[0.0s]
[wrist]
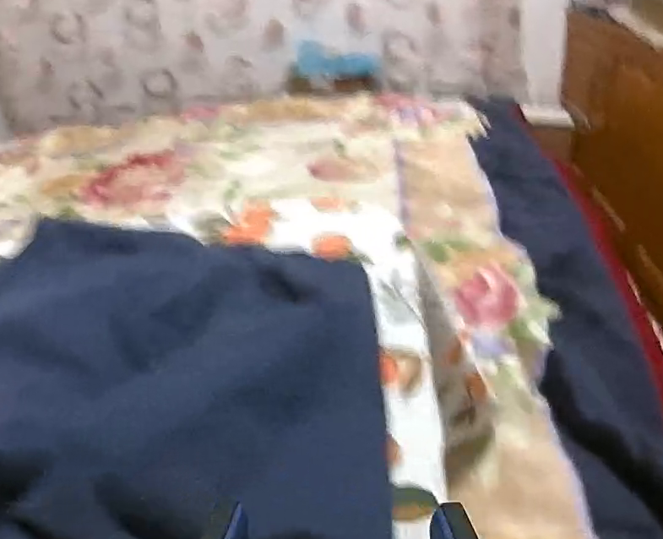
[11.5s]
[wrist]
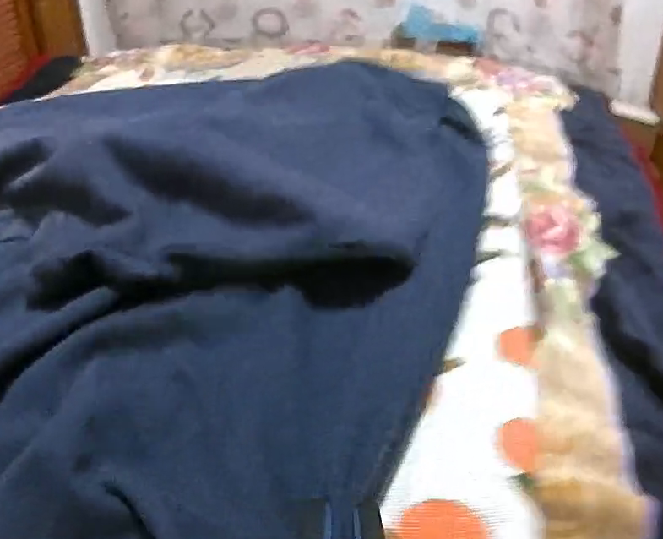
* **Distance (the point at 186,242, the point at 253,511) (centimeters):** 11.1
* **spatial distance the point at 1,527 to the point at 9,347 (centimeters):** 7.9
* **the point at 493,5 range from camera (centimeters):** 179.4
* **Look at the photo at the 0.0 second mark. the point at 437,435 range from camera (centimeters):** 17.5
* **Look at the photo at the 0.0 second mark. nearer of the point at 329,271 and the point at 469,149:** point at 329,271
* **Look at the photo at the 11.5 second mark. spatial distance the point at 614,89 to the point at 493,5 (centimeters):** 59.0
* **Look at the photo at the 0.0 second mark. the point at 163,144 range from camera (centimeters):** 120.3
